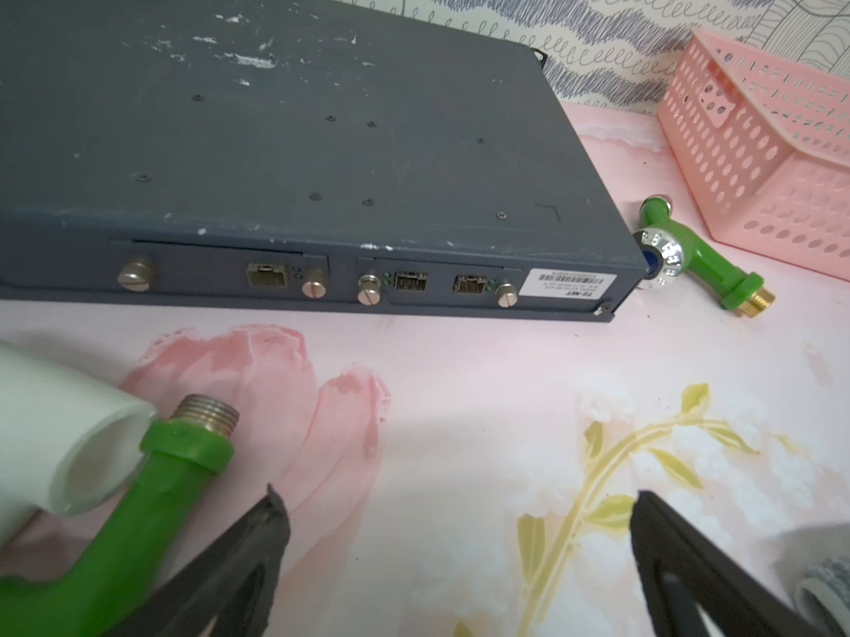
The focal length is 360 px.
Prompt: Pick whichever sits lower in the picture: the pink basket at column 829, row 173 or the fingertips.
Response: The fingertips.

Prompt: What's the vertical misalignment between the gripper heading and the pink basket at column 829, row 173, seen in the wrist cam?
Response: Up: 0.056 metres.

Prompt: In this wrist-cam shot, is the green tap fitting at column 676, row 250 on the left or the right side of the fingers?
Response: Right.

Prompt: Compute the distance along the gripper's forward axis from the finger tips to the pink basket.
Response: 0.198 metres.

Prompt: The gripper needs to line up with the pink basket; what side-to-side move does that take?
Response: Right: 0.255 metres.

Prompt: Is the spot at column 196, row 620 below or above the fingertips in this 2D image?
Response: Below.

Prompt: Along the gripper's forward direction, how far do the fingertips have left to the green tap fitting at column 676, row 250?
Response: 0.151 metres.

